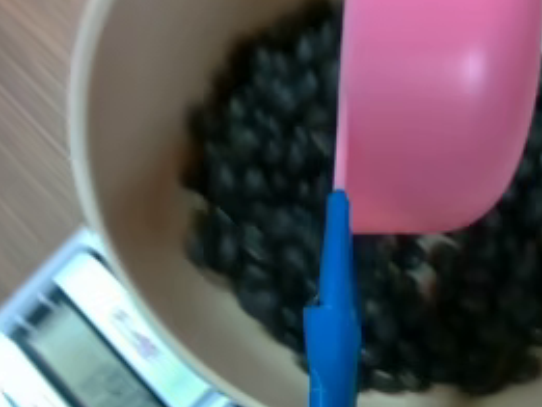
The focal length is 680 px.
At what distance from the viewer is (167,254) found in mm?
173

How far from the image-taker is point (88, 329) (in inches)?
8.90

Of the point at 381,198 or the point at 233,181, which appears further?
the point at 233,181

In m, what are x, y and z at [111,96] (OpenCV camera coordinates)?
(-0.038, -0.025, 0.169)

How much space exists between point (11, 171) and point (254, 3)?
0.126 m

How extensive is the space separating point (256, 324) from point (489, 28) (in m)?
0.106

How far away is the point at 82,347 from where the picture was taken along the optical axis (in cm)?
22.5

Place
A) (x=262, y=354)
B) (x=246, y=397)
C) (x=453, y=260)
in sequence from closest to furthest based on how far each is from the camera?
(x=246, y=397) → (x=262, y=354) → (x=453, y=260)

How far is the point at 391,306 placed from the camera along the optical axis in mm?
182

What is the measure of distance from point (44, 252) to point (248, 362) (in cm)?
13.1

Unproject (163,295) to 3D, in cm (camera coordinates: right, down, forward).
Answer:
(-2.4, 2.1, 15.1)

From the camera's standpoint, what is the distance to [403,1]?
4.32 inches

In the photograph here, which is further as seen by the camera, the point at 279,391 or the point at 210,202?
the point at 210,202

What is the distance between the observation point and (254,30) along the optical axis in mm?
211

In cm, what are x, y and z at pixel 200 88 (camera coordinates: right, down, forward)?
(-2.0, -3.3, 20.1)

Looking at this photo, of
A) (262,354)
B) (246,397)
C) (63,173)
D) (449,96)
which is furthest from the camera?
(63,173)

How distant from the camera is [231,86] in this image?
20.6 centimetres

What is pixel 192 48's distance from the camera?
19.6cm

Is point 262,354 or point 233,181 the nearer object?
point 262,354

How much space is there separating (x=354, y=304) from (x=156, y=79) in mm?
113

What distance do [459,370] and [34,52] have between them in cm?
21.5

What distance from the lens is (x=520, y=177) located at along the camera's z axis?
19.2 centimetres
